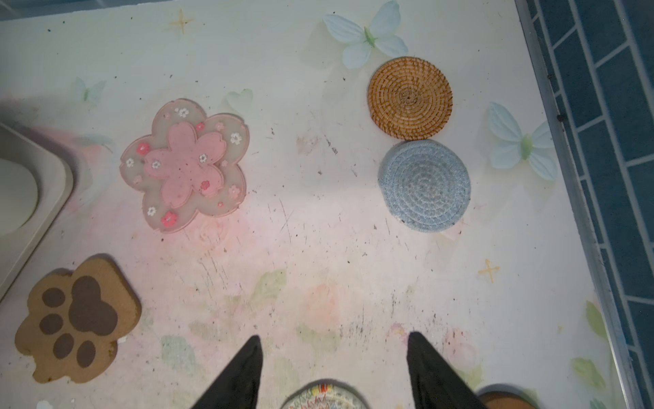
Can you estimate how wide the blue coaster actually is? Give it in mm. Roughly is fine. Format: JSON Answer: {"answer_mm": 111}
